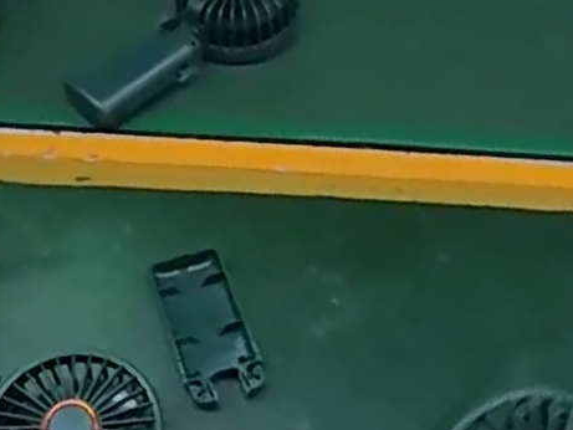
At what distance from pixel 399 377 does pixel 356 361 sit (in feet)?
0.09

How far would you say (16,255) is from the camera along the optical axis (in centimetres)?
49.5

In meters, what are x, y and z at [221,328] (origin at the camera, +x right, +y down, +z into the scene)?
(-0.037, 0.065, 0.474)

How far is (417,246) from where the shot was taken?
1.707ft

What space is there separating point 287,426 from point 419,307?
0.11 metres

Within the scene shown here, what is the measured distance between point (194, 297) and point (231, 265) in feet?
0.10

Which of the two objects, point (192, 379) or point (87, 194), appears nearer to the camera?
point (192, 379)

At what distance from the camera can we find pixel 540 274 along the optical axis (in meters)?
0.52

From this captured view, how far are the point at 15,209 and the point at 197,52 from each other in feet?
0.57

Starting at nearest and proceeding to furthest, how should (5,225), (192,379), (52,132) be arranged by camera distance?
(192,379) → (5,225) → (52,132)

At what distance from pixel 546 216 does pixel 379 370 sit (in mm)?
153

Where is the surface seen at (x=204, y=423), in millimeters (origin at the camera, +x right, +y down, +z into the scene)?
(-45, 114, 447)

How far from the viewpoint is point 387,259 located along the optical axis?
515 millimetres

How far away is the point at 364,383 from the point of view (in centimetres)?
46.9

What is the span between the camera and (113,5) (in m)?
0.71

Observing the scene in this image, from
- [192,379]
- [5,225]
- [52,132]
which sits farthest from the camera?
[52,132]

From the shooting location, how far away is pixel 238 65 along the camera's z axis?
61.5 cm

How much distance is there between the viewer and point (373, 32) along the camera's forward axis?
0.65 metres

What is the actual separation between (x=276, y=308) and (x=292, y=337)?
0.064ft

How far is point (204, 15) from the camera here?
59.1cm

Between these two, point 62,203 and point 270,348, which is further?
point 62,203

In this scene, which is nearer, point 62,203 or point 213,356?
point 213,356

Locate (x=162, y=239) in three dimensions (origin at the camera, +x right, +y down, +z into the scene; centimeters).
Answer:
(-7.6, 1.5, 50.9)
